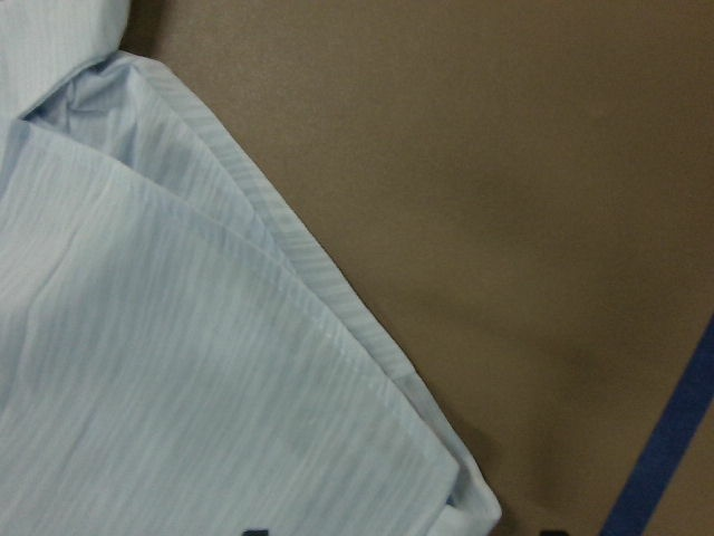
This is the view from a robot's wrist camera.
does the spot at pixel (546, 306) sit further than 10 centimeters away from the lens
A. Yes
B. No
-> A
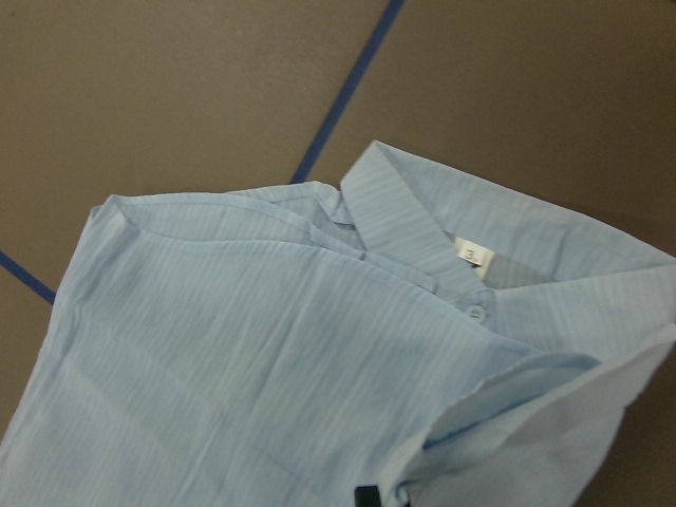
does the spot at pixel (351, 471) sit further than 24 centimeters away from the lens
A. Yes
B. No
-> A
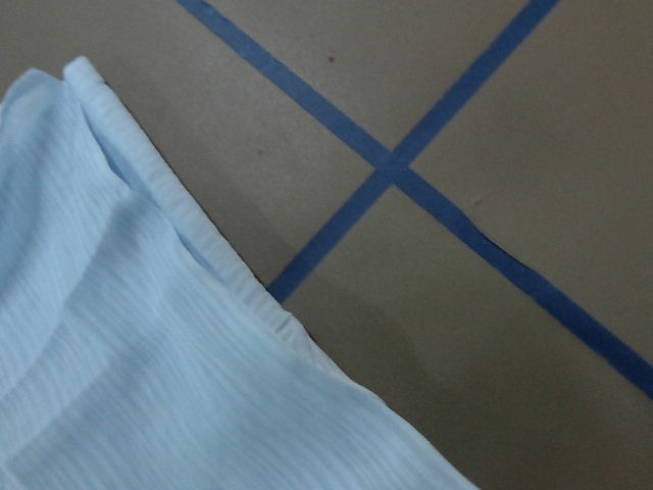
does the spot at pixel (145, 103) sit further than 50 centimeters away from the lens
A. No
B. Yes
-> A
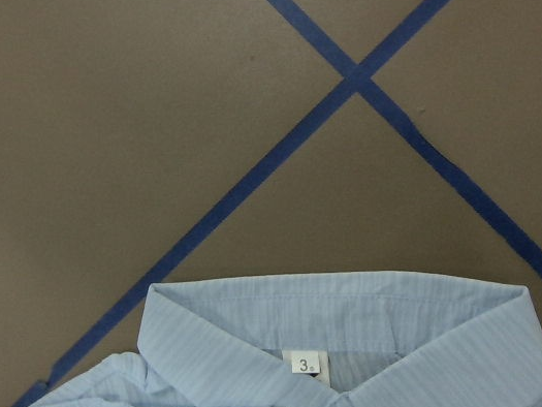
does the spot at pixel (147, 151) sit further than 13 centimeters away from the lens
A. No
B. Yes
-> B
